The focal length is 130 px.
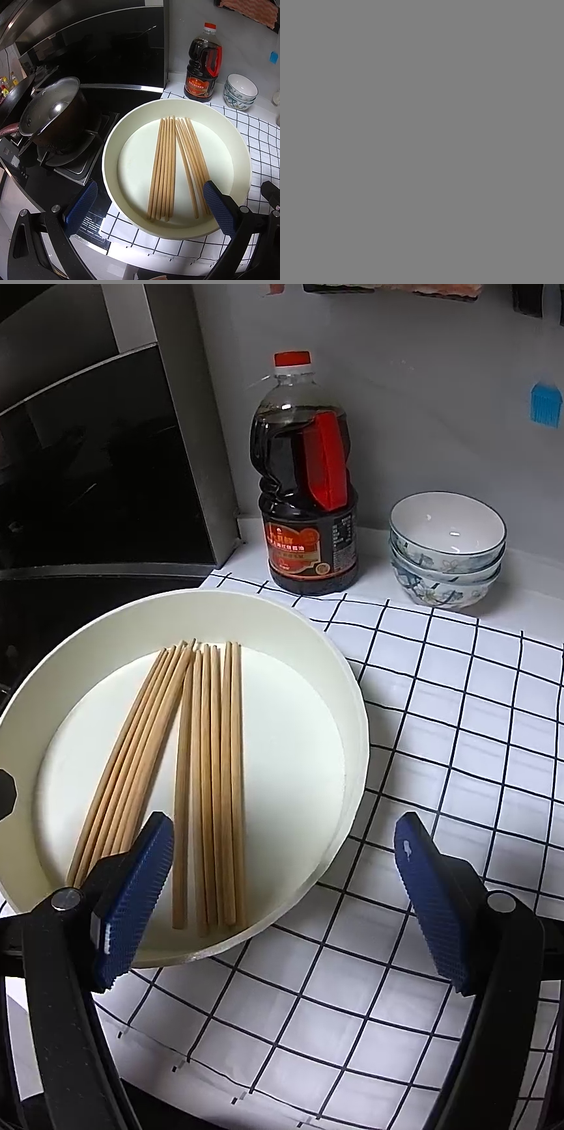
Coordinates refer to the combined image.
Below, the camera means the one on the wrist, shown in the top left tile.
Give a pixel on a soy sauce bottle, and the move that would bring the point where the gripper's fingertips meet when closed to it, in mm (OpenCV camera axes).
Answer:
[203, 64], offset (162, -252, 167)

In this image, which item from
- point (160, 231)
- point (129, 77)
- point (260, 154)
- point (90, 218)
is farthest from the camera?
point (129, 77)

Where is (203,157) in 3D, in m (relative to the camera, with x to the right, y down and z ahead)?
(0.139, 0.039, 0.266)

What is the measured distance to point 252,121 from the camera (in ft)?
1.022

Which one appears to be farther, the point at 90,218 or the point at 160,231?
the point at 90,218

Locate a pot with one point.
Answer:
(53, 116)

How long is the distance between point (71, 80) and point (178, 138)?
310mm

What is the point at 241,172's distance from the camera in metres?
0.208

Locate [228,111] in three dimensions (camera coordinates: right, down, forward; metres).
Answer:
(0.281, -0.096, 0.346)

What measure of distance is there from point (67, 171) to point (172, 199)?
0.884ft

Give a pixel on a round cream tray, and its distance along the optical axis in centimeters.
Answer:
(245, 151), 20.8 centimeters

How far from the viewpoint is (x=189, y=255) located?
0.566 ft

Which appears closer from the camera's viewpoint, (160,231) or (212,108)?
(160,231)

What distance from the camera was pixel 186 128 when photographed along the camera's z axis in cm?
31.0

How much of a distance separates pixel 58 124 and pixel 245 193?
0.373 metres

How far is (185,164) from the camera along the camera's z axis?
0.861ft

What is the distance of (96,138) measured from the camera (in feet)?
1.014

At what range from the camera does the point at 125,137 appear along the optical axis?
0.303 m

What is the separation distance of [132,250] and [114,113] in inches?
14.48

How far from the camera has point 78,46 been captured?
1.205 feet
